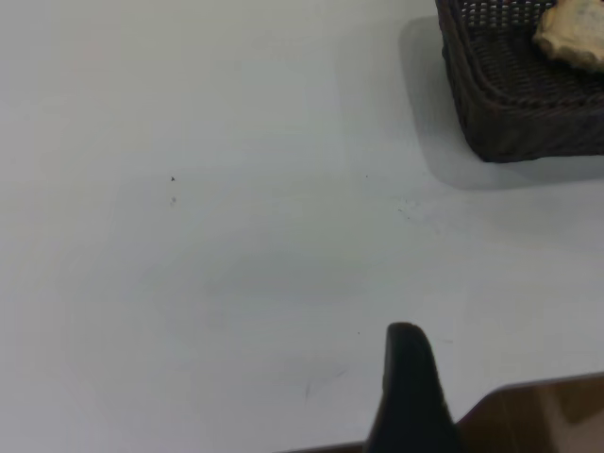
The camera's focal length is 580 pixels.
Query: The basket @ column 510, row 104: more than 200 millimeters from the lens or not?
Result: Yes
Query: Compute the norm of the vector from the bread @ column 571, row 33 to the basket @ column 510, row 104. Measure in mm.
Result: Around 160 millimeters.
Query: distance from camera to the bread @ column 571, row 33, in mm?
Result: Its depth is about 515 millimeters.
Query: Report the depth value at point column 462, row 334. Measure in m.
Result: About 0.441 meters.
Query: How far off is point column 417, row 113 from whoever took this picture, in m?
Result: 0.534 meters from the camera.
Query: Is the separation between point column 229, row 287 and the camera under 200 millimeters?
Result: No
